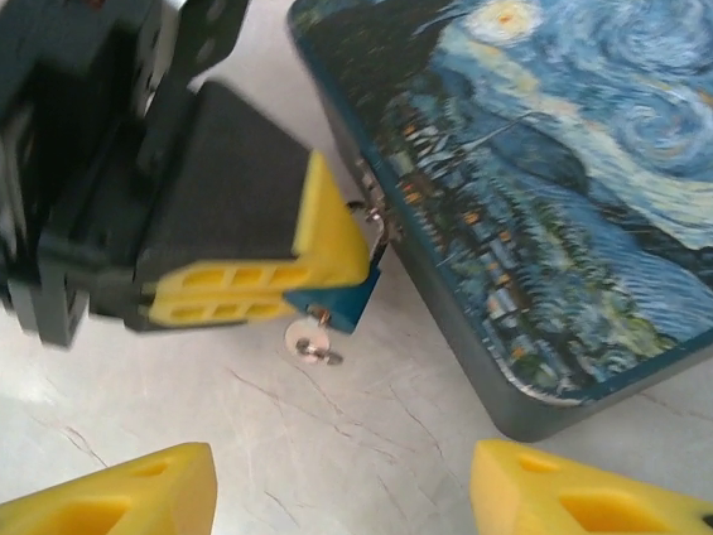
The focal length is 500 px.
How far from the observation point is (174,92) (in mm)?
132

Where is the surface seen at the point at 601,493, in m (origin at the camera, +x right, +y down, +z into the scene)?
(0.035, 0.033, 0.071)

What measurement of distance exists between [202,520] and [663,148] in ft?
0.447

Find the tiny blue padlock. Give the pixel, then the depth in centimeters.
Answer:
(346, 302), 15.4 centimeters

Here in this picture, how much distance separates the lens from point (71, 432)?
0.683 feet

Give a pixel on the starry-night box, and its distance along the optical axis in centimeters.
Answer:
(567, 165), 13.2 centimeters

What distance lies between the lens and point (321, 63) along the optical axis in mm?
169

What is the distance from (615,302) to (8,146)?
127 millimetres

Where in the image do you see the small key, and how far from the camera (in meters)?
(307, 346), 0.203 meters

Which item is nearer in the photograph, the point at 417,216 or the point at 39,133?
the point at 39,133

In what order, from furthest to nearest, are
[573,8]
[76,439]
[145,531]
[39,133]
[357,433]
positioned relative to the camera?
[76,439] → [357,433] → [573,8] → [39,133] → [145,531]

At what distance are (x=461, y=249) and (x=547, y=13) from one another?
8.7cm

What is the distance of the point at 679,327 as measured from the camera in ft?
0.357

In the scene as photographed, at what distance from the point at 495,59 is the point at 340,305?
0.089m

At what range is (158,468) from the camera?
78mm

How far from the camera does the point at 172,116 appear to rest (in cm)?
12.9

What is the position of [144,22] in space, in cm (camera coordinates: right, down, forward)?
(-4.7, -5.4, 10.8)

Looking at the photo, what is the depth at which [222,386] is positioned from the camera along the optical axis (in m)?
0.205

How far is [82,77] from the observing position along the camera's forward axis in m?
0.092

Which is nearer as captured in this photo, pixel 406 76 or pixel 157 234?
pixel 157 234
